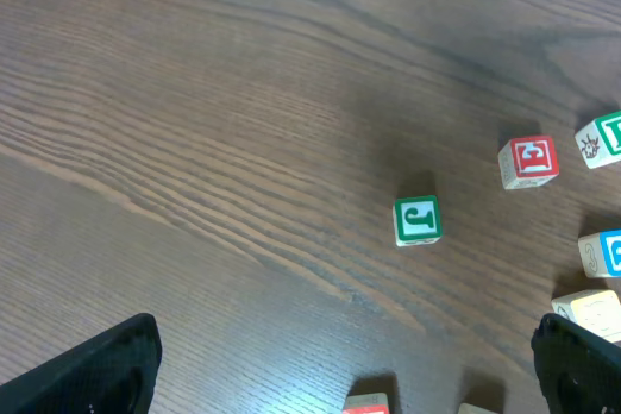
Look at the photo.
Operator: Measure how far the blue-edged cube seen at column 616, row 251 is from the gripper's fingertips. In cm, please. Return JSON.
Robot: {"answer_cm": 24.1}
